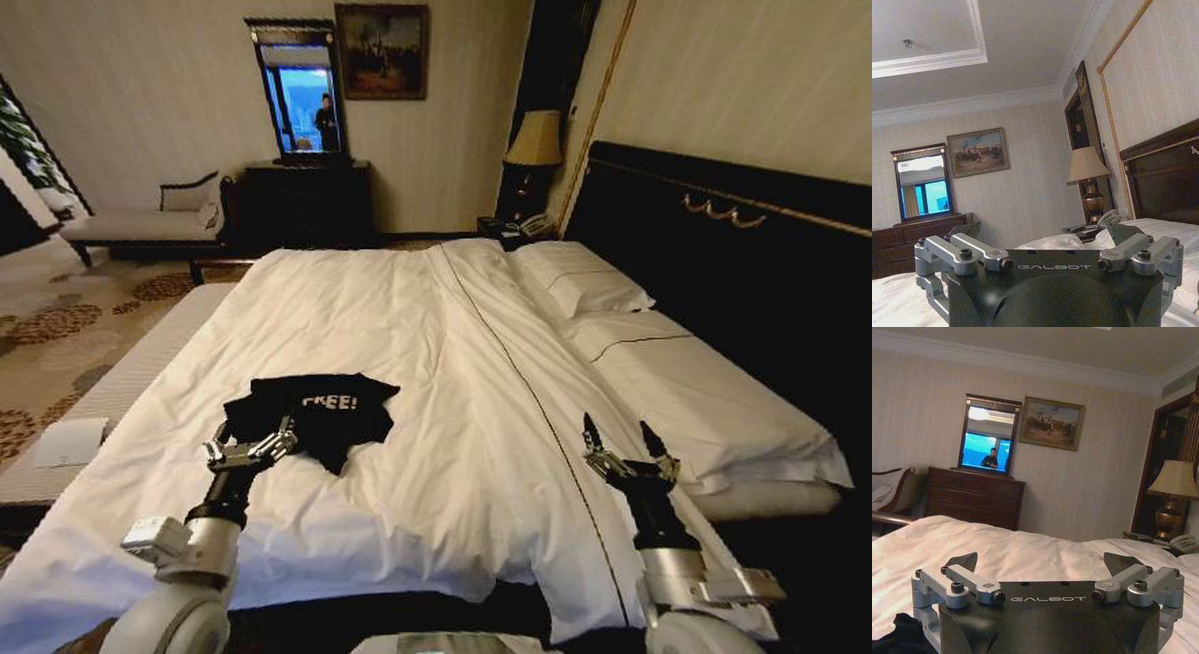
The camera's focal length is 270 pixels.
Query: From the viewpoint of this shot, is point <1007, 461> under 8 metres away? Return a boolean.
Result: true
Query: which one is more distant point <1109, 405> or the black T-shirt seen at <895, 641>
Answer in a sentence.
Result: Of point <1109, 405> and the black T-shirt seen at <895, 641>, the camera is farther from point <1109, 405>.
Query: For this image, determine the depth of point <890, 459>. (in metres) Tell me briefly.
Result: The range from the camera to point <890, 459> is 3.56 metres.
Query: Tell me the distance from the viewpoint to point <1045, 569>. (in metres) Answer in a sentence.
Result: From the viewpoint of this photo, point <1045, 569> is 1.15 metres away.
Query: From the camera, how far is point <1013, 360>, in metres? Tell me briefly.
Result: In camera coordinates, point <1013, 360> has a depth of 3.57 metres.
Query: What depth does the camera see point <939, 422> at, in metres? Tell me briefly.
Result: Point <939, 422> appears at a camera distance of 3.56 metres.
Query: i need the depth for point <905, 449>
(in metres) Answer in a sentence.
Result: In this image, the depth of point <905, 449> is roughly 3.56 metres.
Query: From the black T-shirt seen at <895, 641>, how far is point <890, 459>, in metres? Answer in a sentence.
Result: A straight line from the black T-shirt seen at <895, 641> to point <890, 459> would be 3.54 metres long.
